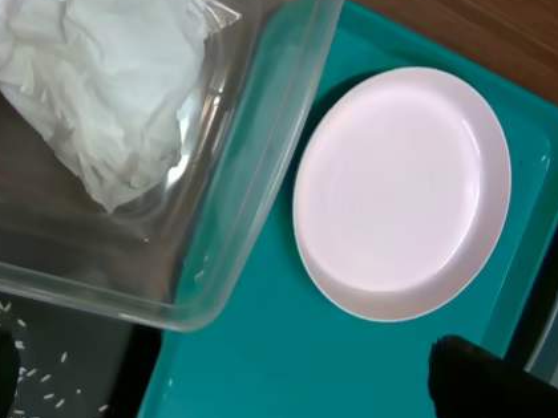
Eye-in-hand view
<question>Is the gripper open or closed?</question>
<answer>The gripper is open, with its dark fingers far apart.</answer>
<question>Which one is more in the foreground, the spot at pixel (542, 247) or the spot at pixel (92, 72)?</question>
<answer>The spot at pixel (92, 72)</answer>
<question>Quick check: how far is the napkin at pixel (77, 51) from the spot at pixel (49, 393) in millimeters?</question>
<answer>218 millimeters</answer>
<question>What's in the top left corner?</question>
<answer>It's a crumpled, thin white material inside a clear plastic container.</answer>
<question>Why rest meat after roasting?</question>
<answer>Resting lets the juices settle so the meat stays moist when it's cut.</answer>
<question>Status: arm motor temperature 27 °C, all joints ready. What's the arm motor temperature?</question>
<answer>The arm motor temperature is 27 °C.</answer>
<question>i need the depth for the napkin at pixel (77, 51)
[millimeters]</question>
<answer>204 millimeters</answer>
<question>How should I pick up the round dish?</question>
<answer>Grip it gently by its raised rim and keep it level.</answer>
